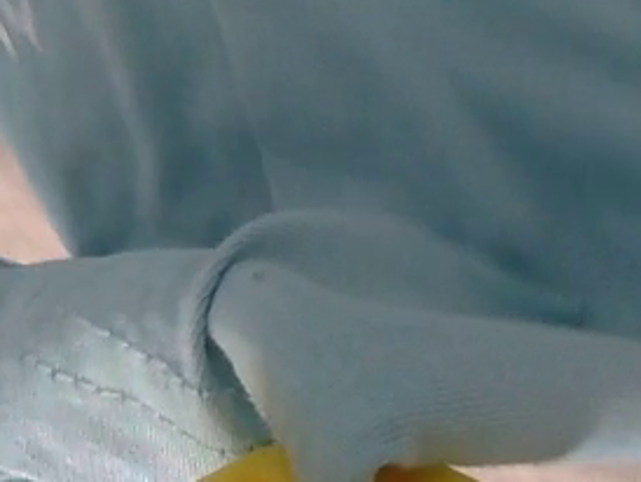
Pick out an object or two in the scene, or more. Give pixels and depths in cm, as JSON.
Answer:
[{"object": "t-shirt", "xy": [497, 5], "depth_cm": 17.0}]

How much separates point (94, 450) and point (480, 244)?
0.329 feet

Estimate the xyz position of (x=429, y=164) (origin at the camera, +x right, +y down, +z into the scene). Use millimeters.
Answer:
(23, -17, 196)

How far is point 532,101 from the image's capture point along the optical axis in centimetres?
17.7

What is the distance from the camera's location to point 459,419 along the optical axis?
0.088 metres

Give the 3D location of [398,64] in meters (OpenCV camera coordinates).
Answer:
(0.016, -0.037, 0.187)

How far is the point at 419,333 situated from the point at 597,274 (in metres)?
0.108

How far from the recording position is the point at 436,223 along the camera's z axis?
0.666ft

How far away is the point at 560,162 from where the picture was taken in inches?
7.19

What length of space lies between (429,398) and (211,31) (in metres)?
0.139

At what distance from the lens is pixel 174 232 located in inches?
9.72

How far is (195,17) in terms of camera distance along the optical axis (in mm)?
206

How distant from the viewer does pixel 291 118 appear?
20.9cm

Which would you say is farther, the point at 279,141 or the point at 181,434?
the point at 279,141

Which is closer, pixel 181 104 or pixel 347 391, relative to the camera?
pixel 347 391

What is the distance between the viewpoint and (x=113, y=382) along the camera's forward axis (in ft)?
0.412

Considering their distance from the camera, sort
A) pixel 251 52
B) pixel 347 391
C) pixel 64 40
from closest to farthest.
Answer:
pixel 347 391
pixel 251 52
pixel 64 40
